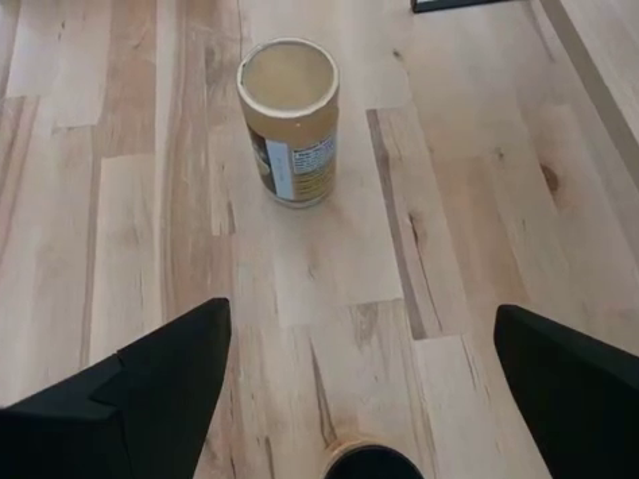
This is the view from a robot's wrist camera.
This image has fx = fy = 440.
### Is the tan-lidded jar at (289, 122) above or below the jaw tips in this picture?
above

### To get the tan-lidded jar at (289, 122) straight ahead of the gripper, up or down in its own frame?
up

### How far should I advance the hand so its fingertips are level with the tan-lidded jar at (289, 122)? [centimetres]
15.4

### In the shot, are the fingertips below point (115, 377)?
no

